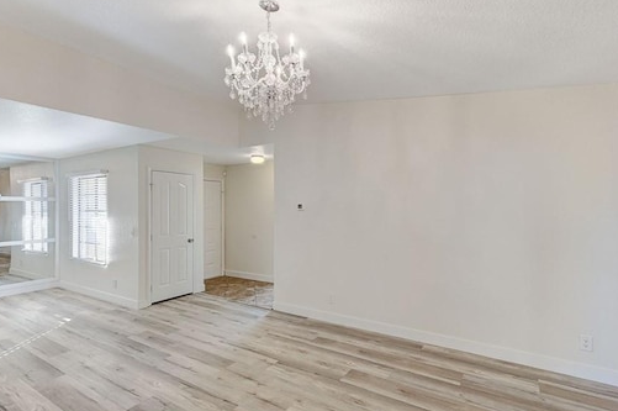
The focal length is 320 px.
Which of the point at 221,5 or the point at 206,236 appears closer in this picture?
the point at 221,5

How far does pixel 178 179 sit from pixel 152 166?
0.50 meters

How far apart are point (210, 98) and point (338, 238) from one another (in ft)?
8.49

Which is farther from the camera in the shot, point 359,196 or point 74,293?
point 74,293

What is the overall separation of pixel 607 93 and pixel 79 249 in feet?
25.0

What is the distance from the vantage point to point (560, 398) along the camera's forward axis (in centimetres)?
251

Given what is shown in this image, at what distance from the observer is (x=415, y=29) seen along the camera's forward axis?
7.63 feet

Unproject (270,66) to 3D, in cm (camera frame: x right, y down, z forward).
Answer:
(-25, -92, 214)

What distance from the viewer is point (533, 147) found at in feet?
10.1

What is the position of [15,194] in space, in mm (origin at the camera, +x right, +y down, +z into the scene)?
(-5576, -197, 6163)

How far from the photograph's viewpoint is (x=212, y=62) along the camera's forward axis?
10.2 ft

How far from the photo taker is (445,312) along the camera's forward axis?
3451mm

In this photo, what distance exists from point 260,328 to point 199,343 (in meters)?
0.75

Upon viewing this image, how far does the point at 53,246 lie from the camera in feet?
20.0

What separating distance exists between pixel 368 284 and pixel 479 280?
125 cm

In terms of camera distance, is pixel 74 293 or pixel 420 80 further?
pixel 74 293

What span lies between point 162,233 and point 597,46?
5.56 meters

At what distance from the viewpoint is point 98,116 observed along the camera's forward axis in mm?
3253

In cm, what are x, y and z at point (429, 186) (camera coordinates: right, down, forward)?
(138, -20, 357)

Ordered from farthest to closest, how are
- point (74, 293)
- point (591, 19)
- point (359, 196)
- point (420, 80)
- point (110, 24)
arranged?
point (74, 293) > point (359, 196) > point (420, 80) > point (110, 24) > point (591, 19)

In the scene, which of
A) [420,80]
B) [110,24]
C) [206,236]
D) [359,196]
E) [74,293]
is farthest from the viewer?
[206,236]

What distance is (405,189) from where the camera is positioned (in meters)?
3.70

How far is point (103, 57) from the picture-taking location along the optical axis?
3124mm
